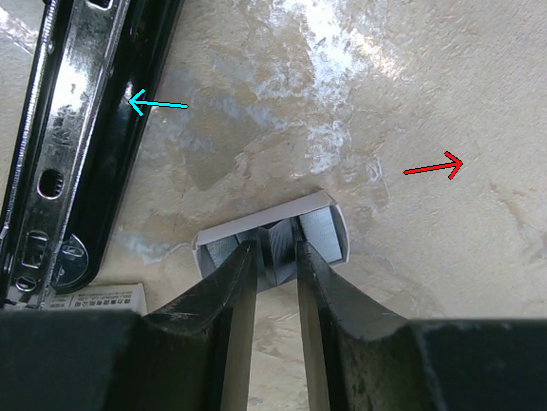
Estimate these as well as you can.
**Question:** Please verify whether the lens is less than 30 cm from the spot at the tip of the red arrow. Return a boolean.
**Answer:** True

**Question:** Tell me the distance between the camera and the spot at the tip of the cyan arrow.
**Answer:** 11.5 cm

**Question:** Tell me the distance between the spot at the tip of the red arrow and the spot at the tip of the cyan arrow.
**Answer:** 13.0 cm

